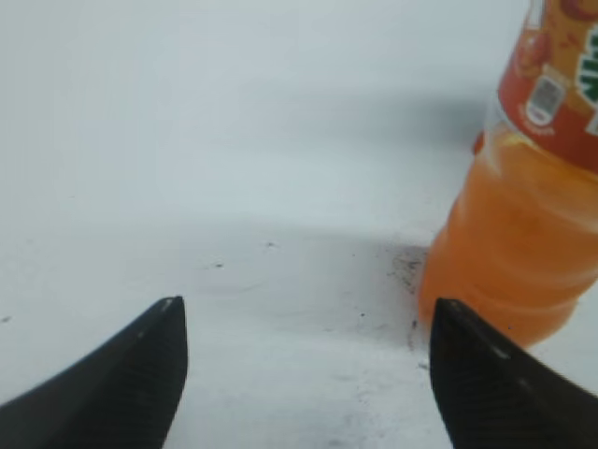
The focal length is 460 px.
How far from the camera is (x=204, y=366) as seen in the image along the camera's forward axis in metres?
0.228

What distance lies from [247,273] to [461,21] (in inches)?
11.74

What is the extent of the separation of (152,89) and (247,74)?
0.241 feet

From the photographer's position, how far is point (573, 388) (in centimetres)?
7.5

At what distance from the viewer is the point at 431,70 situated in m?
0.357

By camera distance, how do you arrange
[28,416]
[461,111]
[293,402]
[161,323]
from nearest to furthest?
[28,416] < [161,323] < [293,402] < [461,111]

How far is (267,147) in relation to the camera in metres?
0.309

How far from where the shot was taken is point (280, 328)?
0.234 m

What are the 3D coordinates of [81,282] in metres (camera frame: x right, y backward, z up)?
(-0.121, -0.258, -0.041)

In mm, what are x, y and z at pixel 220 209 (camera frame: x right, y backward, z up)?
(-48, -279, 0)

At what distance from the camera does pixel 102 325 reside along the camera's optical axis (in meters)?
0.242

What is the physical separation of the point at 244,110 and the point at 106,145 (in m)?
0.098

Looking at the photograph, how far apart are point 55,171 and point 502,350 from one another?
302 mm

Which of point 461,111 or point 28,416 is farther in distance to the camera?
point 461,111

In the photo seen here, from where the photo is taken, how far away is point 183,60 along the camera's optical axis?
0.374 metres

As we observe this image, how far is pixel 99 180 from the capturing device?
0.301 meters

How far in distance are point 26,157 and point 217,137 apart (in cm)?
12.9

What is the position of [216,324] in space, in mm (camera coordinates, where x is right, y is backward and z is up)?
(-43, -239, -59)

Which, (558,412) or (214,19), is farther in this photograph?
(214,19)

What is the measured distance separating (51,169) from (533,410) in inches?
12.39

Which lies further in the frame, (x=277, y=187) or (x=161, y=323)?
(x=277, y=187)

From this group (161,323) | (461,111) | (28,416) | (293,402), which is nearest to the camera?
(28,416)

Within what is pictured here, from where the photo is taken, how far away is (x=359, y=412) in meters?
0.208
